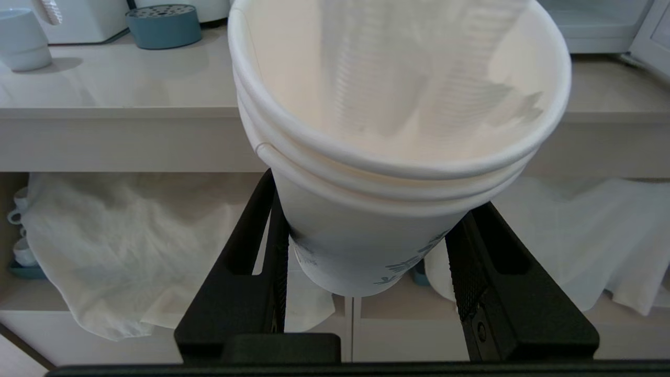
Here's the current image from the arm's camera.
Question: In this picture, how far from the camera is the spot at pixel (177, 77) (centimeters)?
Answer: Roughly 49.2 centimeters

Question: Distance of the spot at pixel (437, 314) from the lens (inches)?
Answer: Roughly 29.3 inches

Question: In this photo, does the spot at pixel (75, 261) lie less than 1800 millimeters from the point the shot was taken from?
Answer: Yes

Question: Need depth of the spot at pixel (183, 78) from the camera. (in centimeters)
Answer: Roughly 48.8 centimeters

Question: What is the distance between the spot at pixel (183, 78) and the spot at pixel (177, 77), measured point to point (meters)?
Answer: Roughly 0.011 meters

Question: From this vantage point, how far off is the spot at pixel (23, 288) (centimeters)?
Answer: Roughly 79.7 centimeters

